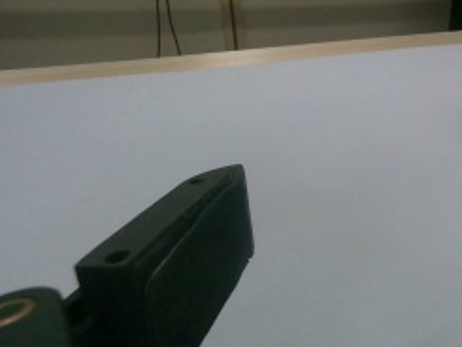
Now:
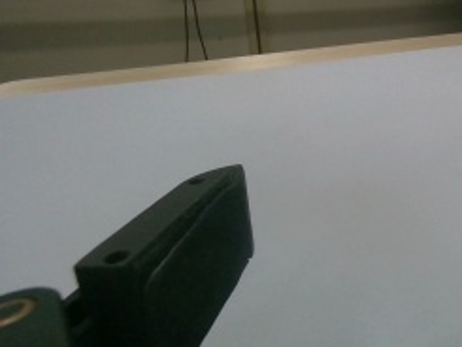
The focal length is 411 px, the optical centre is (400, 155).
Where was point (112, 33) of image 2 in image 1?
[78, 24]
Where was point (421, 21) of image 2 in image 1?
[401, 20]
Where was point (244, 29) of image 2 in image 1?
[219, 23]
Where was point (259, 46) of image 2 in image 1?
[235, 41]
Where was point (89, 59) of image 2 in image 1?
[54, 51]
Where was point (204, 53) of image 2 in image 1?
[177, 48]
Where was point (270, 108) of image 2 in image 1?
[232, 107]
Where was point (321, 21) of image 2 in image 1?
[299, 17]
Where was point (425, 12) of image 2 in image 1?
[405, 10]
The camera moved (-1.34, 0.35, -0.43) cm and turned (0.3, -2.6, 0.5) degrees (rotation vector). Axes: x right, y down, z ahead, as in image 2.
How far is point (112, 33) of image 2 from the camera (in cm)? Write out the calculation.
In image 1: (78, 24)
Lens distortion: small
With the camera's turn undone = (78, 24) rotated by (-0.3, 2.6, -0.5) degrees = (106, 33)
Parallax in x = 106 - 112 = -6 px, too small to triangulate
Depth by eye ≈ 121.4 cm
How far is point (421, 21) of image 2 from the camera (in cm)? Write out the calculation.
In image 1: (401, 20)
Lens distortion: small
With the camera's turn undone = (401, 20) rotated by (-0.3, 2.6, -0.5) degrees = (418, 22)
Parallax in x = 418 - 421 = -3 px, too small to triangulate
Depth by eye ≈ 179.3 cm
